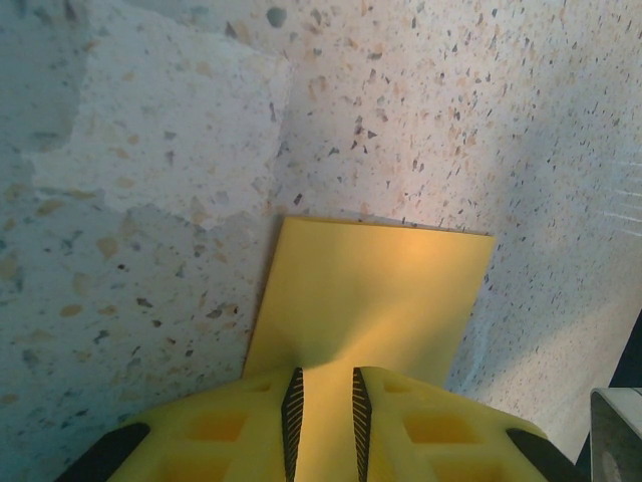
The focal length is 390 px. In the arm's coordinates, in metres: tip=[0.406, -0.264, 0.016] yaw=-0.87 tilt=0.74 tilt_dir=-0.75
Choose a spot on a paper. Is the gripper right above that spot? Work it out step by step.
Paper: at (381, 301)
Spot straight below the gripper: (314, 374)
Offset right in the image ≈ 0.023 m
Offset up in the image ≈ 0.012 m
Image right, in the arm's axes = (cos(yaw), sin(yaw)) = (cos(-0.87), sin(-0.87)) = (0.645, -0.764)
Image up, in the arm's axes = (-sin(yaw), cos(yaw)) = (0.764, 0.645)
Move = offset right × image right + offset up × image up = 0.023 × (0.645, -0.764) + 0.012 × (0.764, 0.645) = (0.024, -0.010) m
New position = tip + move = (0.406, -0.264) + (0.024, -0.010) = (0.430, -0.274) m
Distance to move = √(0.024² + (-0.010)²) = 0.026 m
Lined up (within 0.02 m)? 0.026 ≥ 0.02, so no
